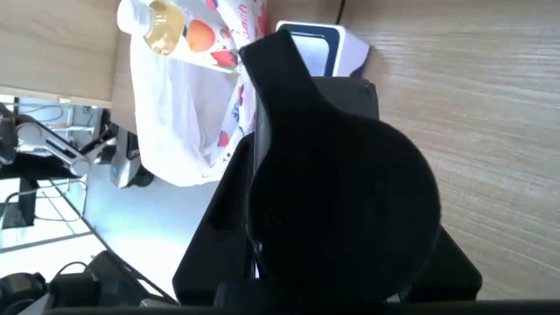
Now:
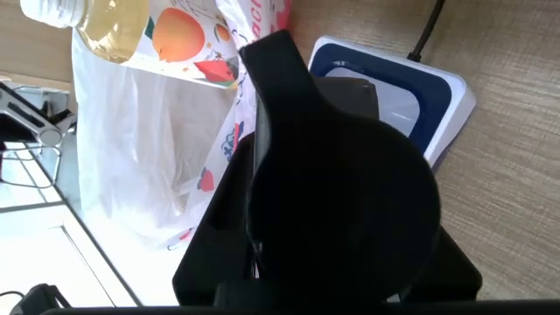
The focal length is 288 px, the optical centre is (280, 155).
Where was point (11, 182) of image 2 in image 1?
[43, 217]
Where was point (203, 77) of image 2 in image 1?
[216, 63]
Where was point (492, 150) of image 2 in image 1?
[384, 71]
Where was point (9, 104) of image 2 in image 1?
[46, 140]
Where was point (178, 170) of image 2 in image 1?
[202, 139]
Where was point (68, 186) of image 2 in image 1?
[94, 218]
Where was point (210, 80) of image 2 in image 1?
[220, 66]
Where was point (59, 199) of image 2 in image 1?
[87, 229]
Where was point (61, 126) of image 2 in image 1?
[90, 156]
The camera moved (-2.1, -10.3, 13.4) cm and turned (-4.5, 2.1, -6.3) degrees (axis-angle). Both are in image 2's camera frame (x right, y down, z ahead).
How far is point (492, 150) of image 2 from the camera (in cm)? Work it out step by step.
Same point in image 1: (384, 71)
Lens distortion: small
With the camera's turn undone = (384, 71) rotated by (4.5, -2.1, 6.3) degrees = (385, 59)
Disparity in x = 385 - 492 = -107 px
Pixels from centre = 385 - 280 = 105 px
Depth = (focal length * move right - pixels from centre * move ahead) / disparity = (288 * (-2.1) - 105 * 13.4) / (-107) = (-604.8 - 1407) / (-107) = -2011.8 / (-107) = 18.8 cm
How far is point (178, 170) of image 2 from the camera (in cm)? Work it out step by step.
Same point in image 1: (202, 139)
Lens distortion: small
With the camera's turn undone = (202, 139) rotated by (4.5, -2.1, 6.3) degrees = (193, 107)
Disparity in y = 107 - 170 = -63 px
Pixels from centre = 107 - 155 = -48 px
Depth = (focal length * move down - pixels from centre * move ahead) / disparity = (288 * (-10.3) - (-48) * 13.4) / (-63) = (-2966.4 - (-643.2)) / (-63) = -2323.2 / (-63) = 36.9 cm
